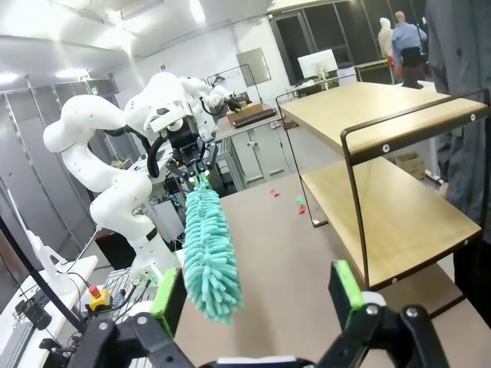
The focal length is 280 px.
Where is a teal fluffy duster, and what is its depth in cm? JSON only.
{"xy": [210, 264], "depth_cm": 31.9}
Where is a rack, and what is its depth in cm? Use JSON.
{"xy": [396, 228], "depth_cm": 38.3}
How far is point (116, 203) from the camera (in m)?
0.819
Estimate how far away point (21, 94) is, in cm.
285.2
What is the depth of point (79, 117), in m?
0.735
